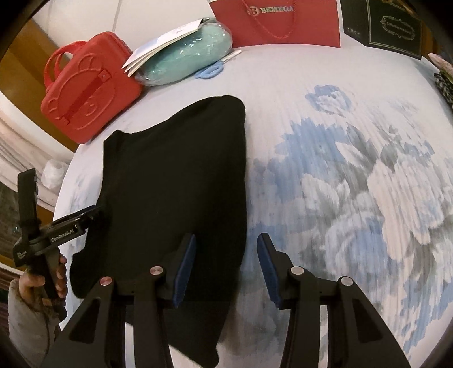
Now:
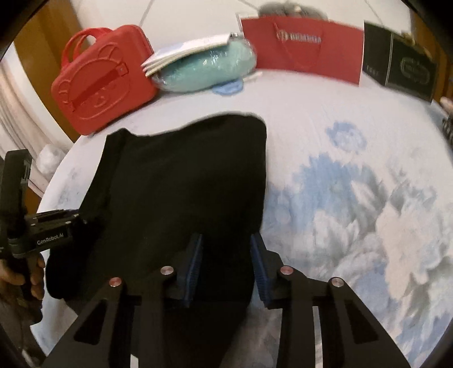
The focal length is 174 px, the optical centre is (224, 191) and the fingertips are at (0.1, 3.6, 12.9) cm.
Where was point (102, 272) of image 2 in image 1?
[113, 264]
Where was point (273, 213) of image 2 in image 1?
[261, 184]
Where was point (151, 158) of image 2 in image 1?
[145, 151]
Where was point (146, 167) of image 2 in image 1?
[142, 160]
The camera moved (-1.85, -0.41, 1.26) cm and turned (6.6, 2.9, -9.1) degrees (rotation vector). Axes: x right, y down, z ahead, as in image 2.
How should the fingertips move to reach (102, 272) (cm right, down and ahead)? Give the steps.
Same point in image 1: (113, 264)
Lens distortion: too large to triangulate
Depth by eye ≈ 14.1 cm
Right of the camera ≈ -13.5 cm
Down from the camera ≈ 9.0 cm
From the fingertips = (right, down, depth) - fingertips = (-13.5, 9.0, 14.1) - (0.1, 3.6, 12.9) = (-13.6, 5.4, 1.2) cm
Between the fingers? no
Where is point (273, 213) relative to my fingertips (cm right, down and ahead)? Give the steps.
Same point in image 1: (261, 184)
Lens distortion: small
Corrected for the turn = (261, 184) rotated by (-6.6, -2.9, 9.1) degrees = (251, 209)
Parallax in x = 251 - 273 = -22 px
Pixels from centre = 251 - 224 = 27 px
Depth = (focal length × move right - pixels from centre × move ahead) / parallax = (174 × (-1.85) - 27 × 1.26) / (-22) = (-321.9 - 34.02) / (-22) = -355.92 / (-22) = 16.2 cm
Right of the camera ≈ 4.7 cm
Down from the camera ≈ 2.2 cm
From the fingertips = (right, down, depth) - fingertips = (4.7, 2.2, 16.2) - (0.1, 3.6, 12.9) = (4.6, -1.4, 3.3) cm
Between the fingers? no
